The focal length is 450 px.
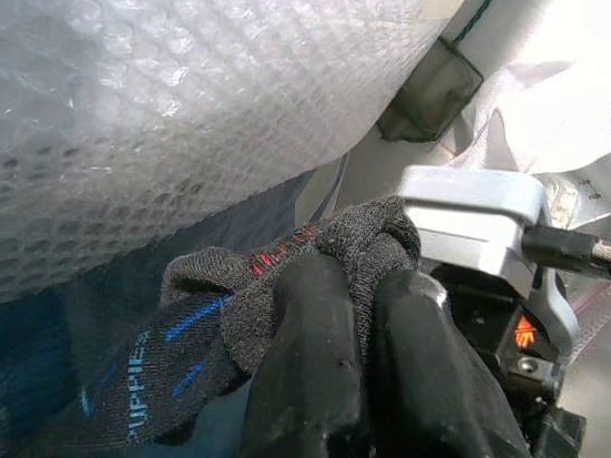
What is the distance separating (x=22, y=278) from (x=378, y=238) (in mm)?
117

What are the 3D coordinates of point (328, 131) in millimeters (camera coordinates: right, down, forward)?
(13, -55, 258)

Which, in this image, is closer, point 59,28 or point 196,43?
point 59,28

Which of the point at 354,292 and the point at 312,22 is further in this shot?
the point at 312,22

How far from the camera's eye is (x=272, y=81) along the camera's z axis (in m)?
0.163

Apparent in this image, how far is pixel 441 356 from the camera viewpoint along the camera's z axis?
6.3 cm

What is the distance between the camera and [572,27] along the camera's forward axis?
40.1 centimetres

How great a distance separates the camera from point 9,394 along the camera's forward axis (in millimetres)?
183

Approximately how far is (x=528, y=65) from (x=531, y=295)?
0.350m

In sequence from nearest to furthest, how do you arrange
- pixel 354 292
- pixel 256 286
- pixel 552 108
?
pixel 354 292 < pixel 256 286 < pixel 552 108

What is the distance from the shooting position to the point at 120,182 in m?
0.144

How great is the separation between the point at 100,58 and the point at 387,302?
3.35 inches

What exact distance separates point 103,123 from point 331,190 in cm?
25.4

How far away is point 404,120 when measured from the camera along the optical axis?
49.1 centimetres

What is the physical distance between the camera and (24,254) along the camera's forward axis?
0.138 meters

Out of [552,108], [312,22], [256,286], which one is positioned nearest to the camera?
[256,286]

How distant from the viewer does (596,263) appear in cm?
11.3

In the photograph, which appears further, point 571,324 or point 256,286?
point 571,324

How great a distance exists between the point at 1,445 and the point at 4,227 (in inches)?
4.98

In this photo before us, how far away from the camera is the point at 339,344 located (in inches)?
2.54

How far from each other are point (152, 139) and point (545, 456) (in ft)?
0.475

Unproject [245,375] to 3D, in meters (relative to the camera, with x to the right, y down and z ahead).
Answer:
(-0.015, 0.037, 0.113)

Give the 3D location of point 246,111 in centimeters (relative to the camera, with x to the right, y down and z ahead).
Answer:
(-2.1, -4.3, 16.5)
